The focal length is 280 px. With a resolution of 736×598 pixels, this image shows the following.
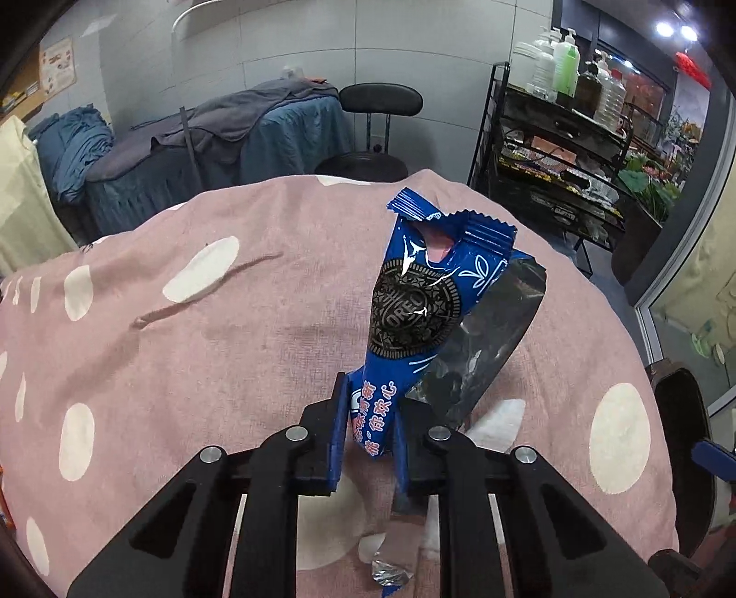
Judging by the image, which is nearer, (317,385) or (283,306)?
(317,385)

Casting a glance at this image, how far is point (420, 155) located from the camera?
3.443ft

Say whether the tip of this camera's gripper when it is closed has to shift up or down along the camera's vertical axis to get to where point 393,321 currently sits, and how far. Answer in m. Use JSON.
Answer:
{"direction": "up", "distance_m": 0.031}

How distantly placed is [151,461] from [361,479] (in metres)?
0.124

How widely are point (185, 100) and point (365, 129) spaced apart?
1.175 metres

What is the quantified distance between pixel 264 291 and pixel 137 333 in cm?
10.8

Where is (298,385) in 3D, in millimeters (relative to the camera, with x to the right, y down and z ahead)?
(-37, 39, 139)

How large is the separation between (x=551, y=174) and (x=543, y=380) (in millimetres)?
493

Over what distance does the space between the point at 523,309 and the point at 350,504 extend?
0.386 feet

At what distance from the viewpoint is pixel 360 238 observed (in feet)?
0.630

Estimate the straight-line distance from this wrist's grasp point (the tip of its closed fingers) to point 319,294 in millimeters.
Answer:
64

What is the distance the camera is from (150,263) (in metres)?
0.194

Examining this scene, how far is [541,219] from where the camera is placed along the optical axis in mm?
484

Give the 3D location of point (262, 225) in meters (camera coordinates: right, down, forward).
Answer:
(-0.082, -0.064, 0.198)

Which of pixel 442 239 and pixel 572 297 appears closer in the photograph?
pixel 442 239

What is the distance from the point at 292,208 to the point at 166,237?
0.427 ft

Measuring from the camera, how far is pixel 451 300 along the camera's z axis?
0.272 feet

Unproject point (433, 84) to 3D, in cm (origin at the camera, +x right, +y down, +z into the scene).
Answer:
(24.0, -84.9, 80.2)

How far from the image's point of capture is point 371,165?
0.871 m

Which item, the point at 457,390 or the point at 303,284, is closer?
the point at 457,390

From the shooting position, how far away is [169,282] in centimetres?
17.7

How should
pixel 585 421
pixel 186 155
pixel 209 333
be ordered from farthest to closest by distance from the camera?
1. pixel 186 155
2. pixel 209 333
3. pixel 585 421

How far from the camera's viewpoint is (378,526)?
0.361 ft

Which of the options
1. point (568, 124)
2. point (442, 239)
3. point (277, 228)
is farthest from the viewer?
point (568, 124)

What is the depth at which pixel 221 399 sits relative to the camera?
13.4 centimetres

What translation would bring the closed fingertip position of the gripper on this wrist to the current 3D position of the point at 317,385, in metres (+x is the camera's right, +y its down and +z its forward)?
(-0.027, 0.004, 0.009)

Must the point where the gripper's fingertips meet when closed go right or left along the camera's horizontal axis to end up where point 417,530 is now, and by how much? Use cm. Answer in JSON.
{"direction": "right", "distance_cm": 2.0}
